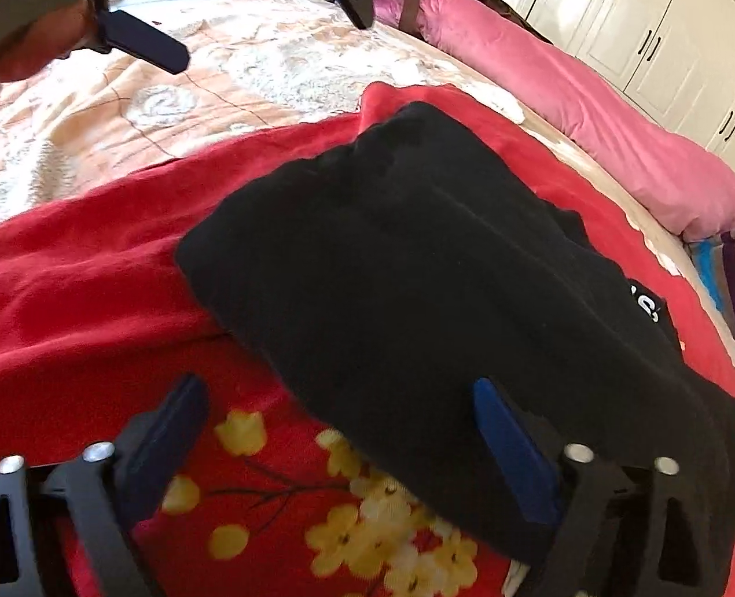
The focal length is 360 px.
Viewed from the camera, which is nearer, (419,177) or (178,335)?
(178,335)

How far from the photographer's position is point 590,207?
321 millimetres

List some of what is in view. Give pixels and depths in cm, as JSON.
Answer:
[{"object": "black garment", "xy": [436, 307], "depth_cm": 12.9}]

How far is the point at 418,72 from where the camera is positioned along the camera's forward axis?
423 millimetres

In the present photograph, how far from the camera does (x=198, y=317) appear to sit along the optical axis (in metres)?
0.111

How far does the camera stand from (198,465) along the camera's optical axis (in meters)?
0.088

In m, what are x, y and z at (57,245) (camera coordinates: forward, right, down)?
(0.100, -0.123, -0.020)

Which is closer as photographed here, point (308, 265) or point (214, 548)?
point (214, 548)

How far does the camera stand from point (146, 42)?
0.108 m

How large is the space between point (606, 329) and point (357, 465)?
0.134 meters

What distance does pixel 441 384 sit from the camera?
0.113 m

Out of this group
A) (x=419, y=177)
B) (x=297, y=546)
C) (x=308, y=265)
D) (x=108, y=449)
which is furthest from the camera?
(x=419, y=177)

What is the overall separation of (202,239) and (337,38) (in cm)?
51.6

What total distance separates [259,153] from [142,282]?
4.60 inches

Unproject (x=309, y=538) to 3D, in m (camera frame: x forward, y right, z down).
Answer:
(0.091, -0.016, 0.075)

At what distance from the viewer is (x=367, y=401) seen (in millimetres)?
106

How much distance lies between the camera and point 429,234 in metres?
0.151

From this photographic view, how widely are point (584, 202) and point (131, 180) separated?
39.4 cm
